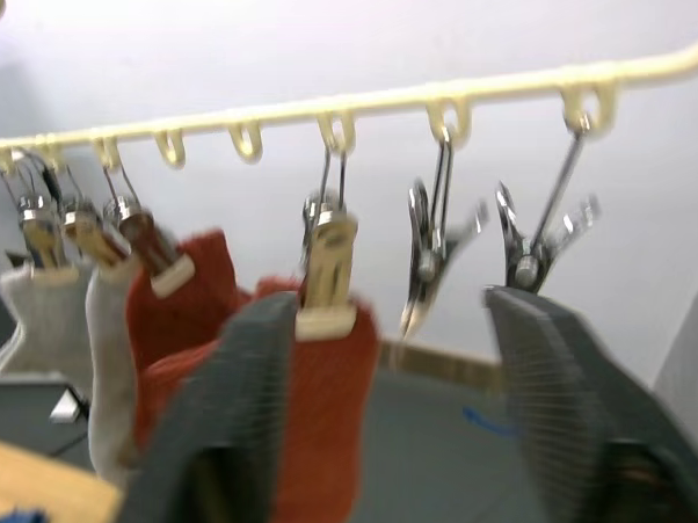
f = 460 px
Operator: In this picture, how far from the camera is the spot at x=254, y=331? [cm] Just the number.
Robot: 7.9
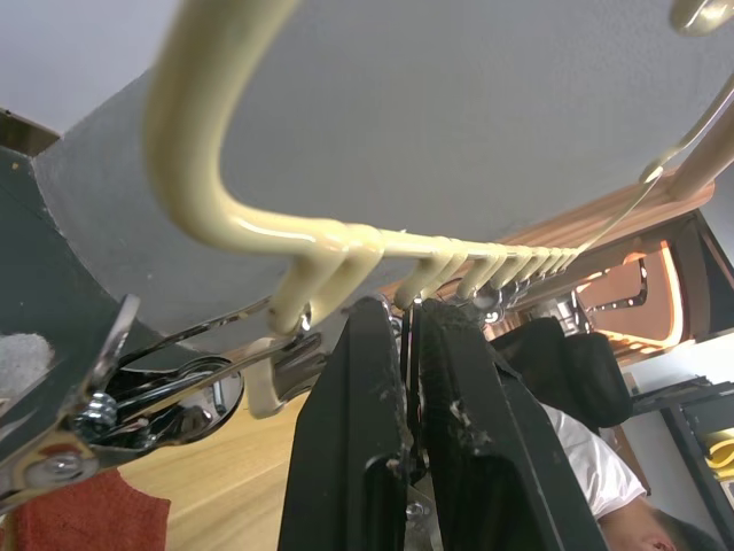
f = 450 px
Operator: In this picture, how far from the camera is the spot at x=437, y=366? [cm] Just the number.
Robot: 7.2
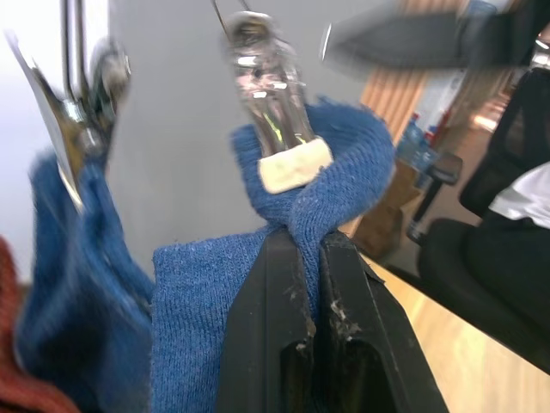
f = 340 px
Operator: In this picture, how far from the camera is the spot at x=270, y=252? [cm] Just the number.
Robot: 8.1
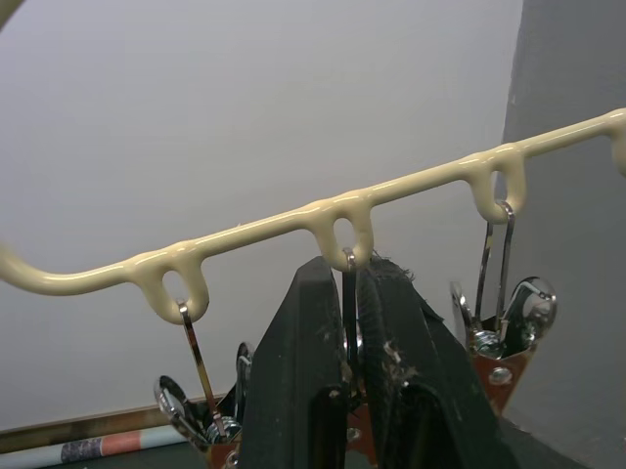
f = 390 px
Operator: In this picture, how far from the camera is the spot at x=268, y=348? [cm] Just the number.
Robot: 6.8
